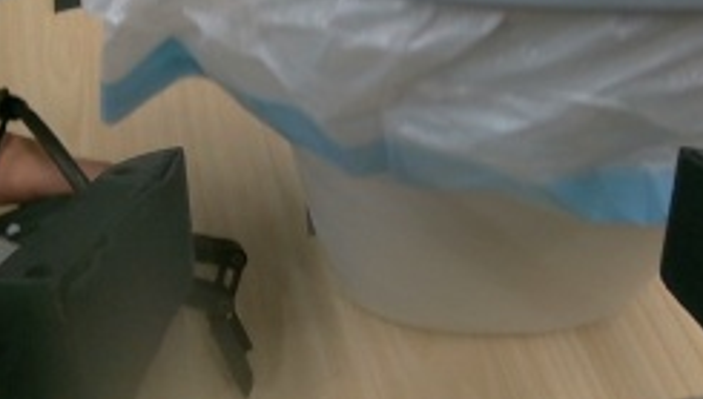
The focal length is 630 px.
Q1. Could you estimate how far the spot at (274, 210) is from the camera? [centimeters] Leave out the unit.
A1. 37.6

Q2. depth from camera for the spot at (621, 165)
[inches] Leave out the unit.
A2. 5.8

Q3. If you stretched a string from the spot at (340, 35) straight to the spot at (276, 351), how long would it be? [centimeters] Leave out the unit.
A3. 23.5

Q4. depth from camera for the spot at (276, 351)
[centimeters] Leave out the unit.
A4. 33.4

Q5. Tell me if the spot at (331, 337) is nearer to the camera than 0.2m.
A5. no

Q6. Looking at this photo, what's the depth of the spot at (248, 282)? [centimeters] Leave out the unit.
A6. 35.4

